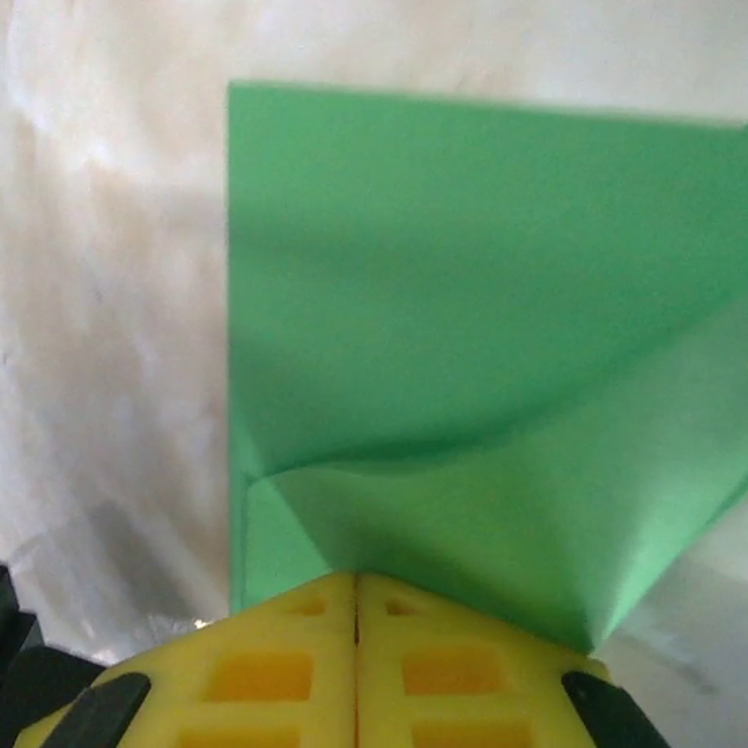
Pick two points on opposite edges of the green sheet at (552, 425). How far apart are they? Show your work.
Actual size: about 5.6 cm
Opposite edges: (550, 112), (554, 637)
Apparent size = sqrt((554 - 550)^2 + (637 - 112)^2) = 525 px
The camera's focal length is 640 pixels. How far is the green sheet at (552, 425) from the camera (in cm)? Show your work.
Depth = focal length * actual size / apparent size = 640 * 5.6 / 525 = 6.8 cm
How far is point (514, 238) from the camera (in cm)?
6.6
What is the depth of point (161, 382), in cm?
12.3
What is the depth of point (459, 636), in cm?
7.1
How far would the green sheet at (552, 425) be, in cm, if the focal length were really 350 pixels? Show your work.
Depth = focal length * actual size / apparent size = 350 * 5.6 / 525 = 3.7 cm
